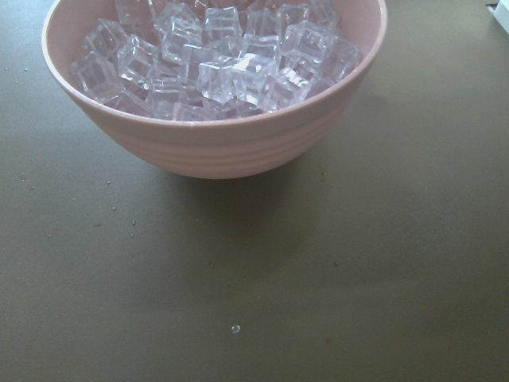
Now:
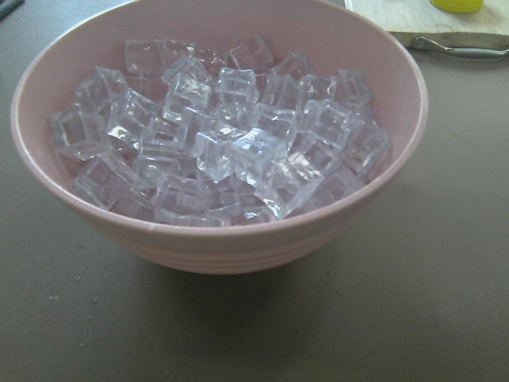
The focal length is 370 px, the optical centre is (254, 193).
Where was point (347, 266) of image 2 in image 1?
[336, 165]
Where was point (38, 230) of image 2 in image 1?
[66, 177]
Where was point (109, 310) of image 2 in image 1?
[147, 228]
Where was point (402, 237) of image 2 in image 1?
[378, 137]
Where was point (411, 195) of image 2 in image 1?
[382, 104]
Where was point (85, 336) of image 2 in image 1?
[132, 249]
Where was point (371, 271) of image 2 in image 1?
[357, 167]
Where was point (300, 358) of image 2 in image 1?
[310, 237]
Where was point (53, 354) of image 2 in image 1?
[109, 266]
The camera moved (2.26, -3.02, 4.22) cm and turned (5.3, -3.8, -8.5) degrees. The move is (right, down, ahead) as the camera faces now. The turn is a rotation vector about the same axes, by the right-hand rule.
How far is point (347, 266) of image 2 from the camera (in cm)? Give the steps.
In image 1: (336, 165)
Lens distortion: small
Corrected for the turn = (336, 165) rotated by (-5.3, 3.8, 8.5) degrees = (363, 213)
Shift in y = 213 - 266 = -53 px
Pixels from centre = 213 - 193 = 20 px
Depth = (focal length * move down - pixels from centre * move ahead) / shift = (370 * (-3.02) - 20 * 4.22) / (-53) = (-1117.4 - 84.4) / (-53) = -1201.8 / (-53) = 22.7 cm
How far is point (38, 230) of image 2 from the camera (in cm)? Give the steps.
In image 1: (66, 177)
Lens distortion: small
Corrected for the turn = (66, 177) rotated by (-5.3, 3.8, 8.5) degrees = (98, 186)
Shift in x = 98 - 38 = 60 px
Pixels from centre = 98 - 254 = -156 px
Depth = (focal length * move right - pixels from centre * move ahead) / shift = (370 * 2.26 - (-156) * 4.22) / 60 = (836.2 - (-658.32)) / 60 = 1494.52 / 60 = 24.9 cm
